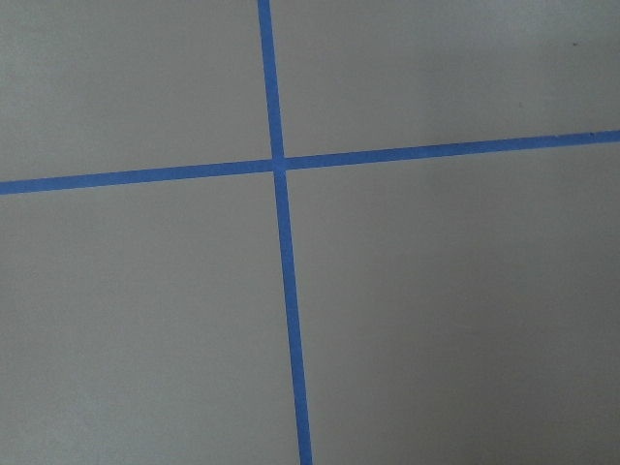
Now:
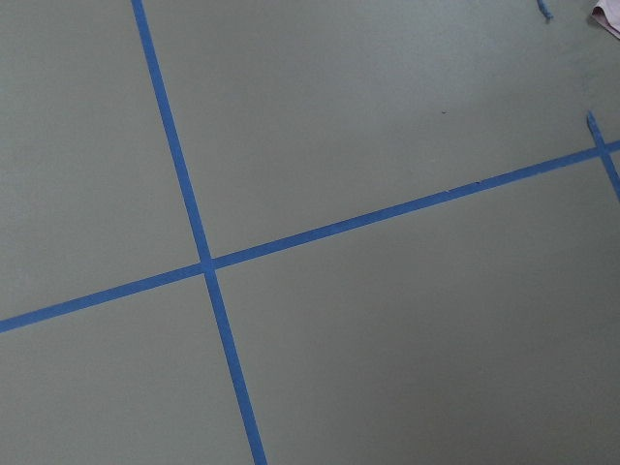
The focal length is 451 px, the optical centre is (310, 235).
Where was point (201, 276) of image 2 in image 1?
[270, 174]
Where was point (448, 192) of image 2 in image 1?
[556, 137]
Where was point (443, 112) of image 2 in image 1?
[574, 44]
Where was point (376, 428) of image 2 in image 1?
[420, 367]
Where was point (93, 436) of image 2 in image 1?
[133, 315]
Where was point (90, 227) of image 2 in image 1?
[158, 94]
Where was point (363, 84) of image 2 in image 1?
out of view
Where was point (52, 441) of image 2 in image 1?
[91, 312]
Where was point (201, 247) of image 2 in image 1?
[275, 142]
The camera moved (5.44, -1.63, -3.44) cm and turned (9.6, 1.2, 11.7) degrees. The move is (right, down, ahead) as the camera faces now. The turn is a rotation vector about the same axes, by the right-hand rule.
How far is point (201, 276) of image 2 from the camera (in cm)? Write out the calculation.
In image 1: (270, 174)
Lens distortion: small
Without the rotation = (270, 174) rotated by (-9.6, -1.2, -11.7) degrees = (257, 260)
Disparity in x = 257 - 201 = 56 px
Pixels from centre = 257 - 310 = -53 px
Depth = (focal length * move right - pixels from centre * move ahead) / disparity = (451 * 5.44 - (-53) * (-3.44)) / 56 = (2453.44 - 182.32) / 56 = 2271.12 / 56 = 40.6 cm
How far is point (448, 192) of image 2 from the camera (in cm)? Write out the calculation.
In image 1: (556, 137)
Lens distortion: small
Without the rotation = (556, 137) rotated by (-9.6, -1.2, -11.7) degrees = (520, 170)
Disparity in x = 520 - 448 = 72 px
Pixels from centre = 520 - 310 = 210 px
Depth = (focal length * move right - pixels from centre * move ahead) / disparity = (451 * 5.44 - 210 * (-3.44)) / 72 = (2453.44 - (-722.4)) / 72 = 3175.84 / 72 = 44.1 cm
